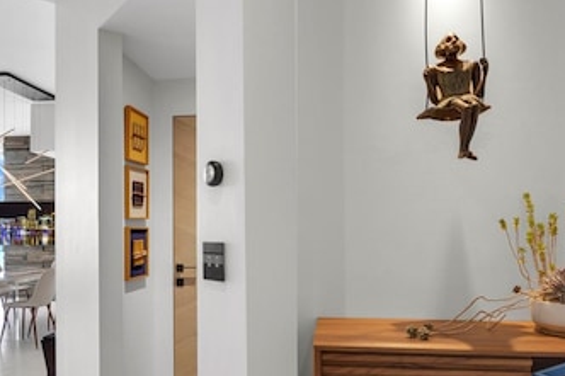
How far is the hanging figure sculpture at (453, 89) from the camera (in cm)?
168.8
